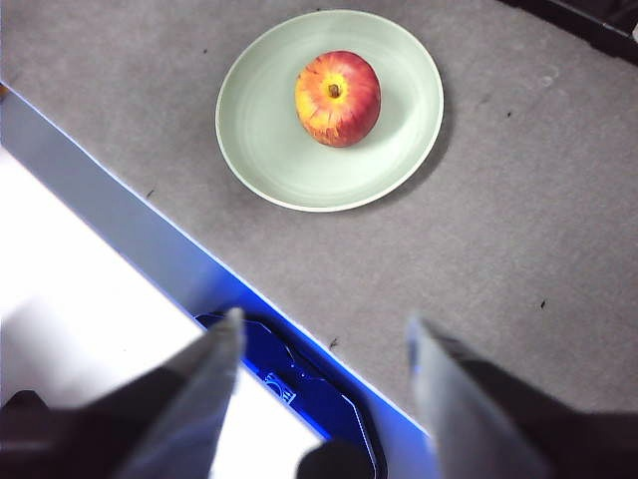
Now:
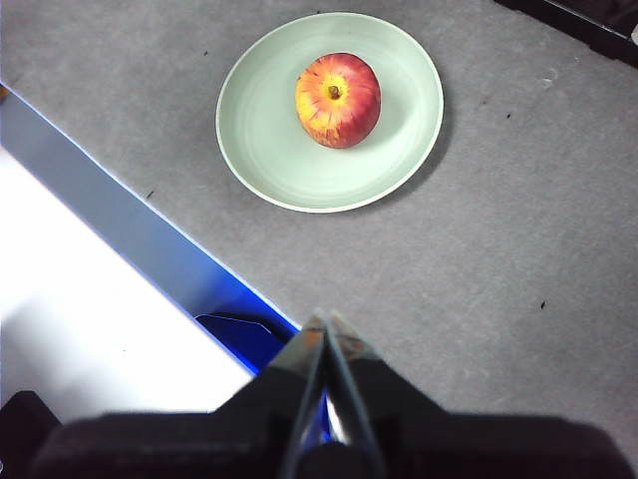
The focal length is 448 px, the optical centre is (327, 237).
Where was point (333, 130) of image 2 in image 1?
[333, 129]
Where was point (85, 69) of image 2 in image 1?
[84, 67]
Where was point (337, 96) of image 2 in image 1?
[337, 94]
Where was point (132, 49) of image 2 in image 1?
[131, 47]
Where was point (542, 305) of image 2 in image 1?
[542, 305]
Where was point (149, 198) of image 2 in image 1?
[148, 197]
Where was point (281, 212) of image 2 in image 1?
[281, 211]
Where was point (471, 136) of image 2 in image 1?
[471, 134]
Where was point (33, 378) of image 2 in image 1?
[33, 378]
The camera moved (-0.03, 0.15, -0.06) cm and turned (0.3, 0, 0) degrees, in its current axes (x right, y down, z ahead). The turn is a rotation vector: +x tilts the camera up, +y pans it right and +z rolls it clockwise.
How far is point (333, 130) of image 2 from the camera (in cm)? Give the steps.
Match in image 1: (333, 129)
Lens distortion: small
Without the rotation = (333, 129) rotated by (-0.3, 0, 0) degrees = (333, 131)
Parallax in y = 131 − 130 = 1 px, too small to triangulate
Depth by eye ≈ 35.5 cm
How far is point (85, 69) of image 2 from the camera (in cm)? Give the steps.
Match in image 1: (84, 67)
Lens distortion: small
Without the rotation = (84, 67) rotated by (-0.3, 0, 0) degrees = (84, 70)
Parallax in x = 84 − 85 = -1 px, too small to triangulate
Depth by eye ≈ 47.3 cm
